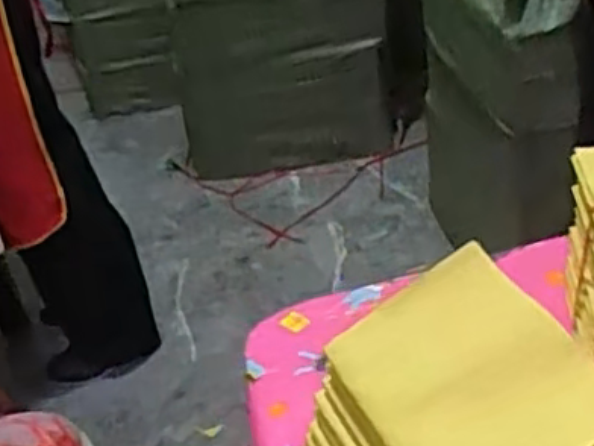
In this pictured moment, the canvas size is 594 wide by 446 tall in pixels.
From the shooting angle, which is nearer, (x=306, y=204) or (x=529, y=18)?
(x=529, y=18)

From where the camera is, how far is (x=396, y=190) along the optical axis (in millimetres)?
2085

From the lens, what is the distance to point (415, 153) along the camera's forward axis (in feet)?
7.060

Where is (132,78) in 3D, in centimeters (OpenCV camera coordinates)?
(-45.0, -39.7, 259.0)

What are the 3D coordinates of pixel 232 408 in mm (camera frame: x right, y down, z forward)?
(-117, 341, 1662)

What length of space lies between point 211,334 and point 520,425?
146.9 cm

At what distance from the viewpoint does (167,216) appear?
231.7 cm

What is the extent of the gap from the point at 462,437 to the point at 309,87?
5.822 ft

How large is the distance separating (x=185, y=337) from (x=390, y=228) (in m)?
0.519

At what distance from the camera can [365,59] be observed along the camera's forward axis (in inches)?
81.87

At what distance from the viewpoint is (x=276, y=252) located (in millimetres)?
2101

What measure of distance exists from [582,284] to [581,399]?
18.8 centimetres

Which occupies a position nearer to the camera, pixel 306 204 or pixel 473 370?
pixel 473 370

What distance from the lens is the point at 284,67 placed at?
226.0 centimetres

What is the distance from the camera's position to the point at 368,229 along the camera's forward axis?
2082 mm

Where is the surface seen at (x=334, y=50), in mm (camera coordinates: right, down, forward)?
(88, -395, 2119)

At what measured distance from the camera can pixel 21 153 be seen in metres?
1.672

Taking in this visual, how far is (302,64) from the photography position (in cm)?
221.2

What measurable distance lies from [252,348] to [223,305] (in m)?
1.241

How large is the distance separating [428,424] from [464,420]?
0.021 m

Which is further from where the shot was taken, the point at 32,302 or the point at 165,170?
the point at 165,170

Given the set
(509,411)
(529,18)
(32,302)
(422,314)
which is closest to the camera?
(509,411)

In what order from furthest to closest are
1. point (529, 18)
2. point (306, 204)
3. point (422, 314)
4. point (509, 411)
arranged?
1. point (306, 204)
2. point (529, 18)
3. point (422, 314)
4. point (509, 411)
